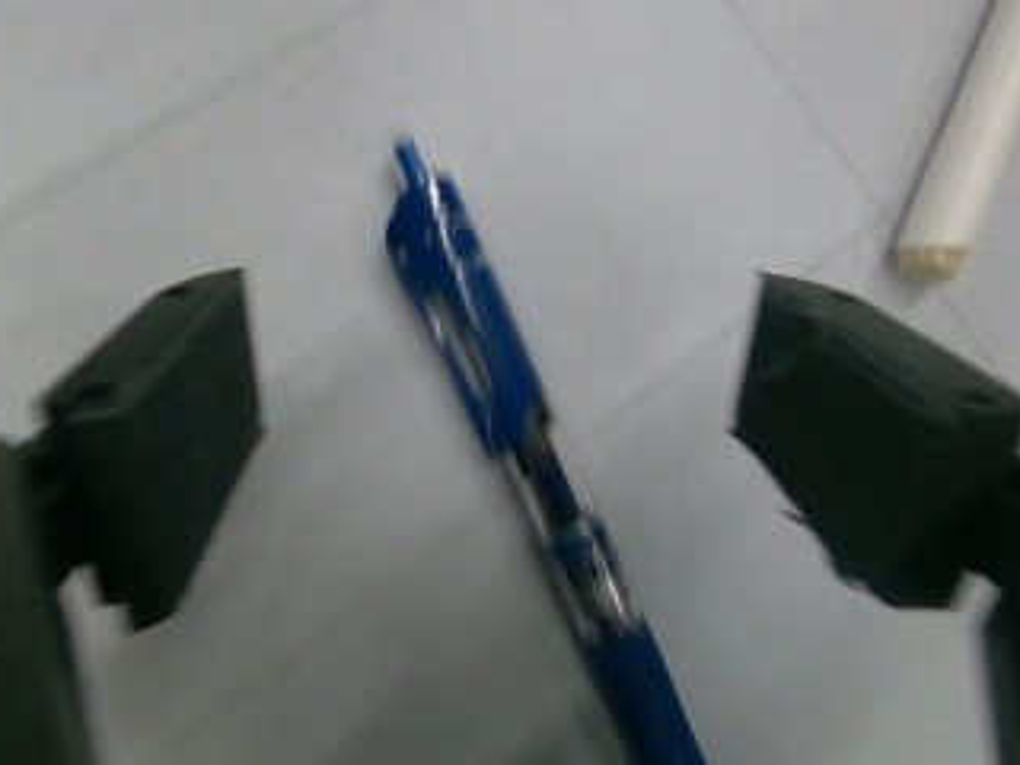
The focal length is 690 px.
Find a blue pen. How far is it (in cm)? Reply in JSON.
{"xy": [441, 262], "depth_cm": 12.7}
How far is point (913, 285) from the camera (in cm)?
14.0
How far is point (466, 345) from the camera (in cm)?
12.7
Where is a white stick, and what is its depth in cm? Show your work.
Location: (1008, 62)
Endpoints: (948, 124), (1010, 149)
Apparent size = √((1010 - 948)² + (149 - 124)²) = 67 px
True size ≈ 1.3 cm
Depth = focal length · true size / apparent size = 690 · 1.3 / 67 = 13.4 cm
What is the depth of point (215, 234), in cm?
12.6
